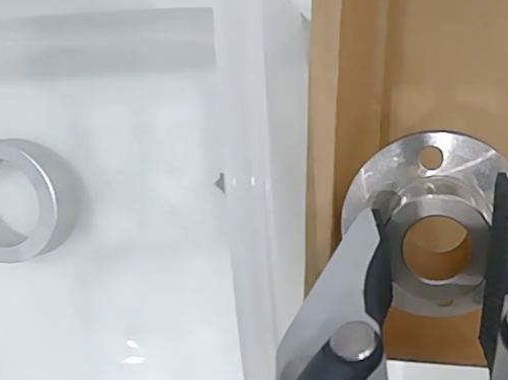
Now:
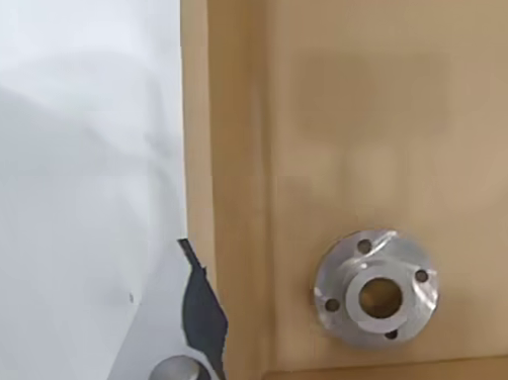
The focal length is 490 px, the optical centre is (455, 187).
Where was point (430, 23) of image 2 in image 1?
out of view
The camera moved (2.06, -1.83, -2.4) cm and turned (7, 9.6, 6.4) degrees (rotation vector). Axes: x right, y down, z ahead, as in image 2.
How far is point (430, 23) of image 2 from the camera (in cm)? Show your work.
In image 1: out of view, so can't triangulate
Depth ≈ 23.2 cm
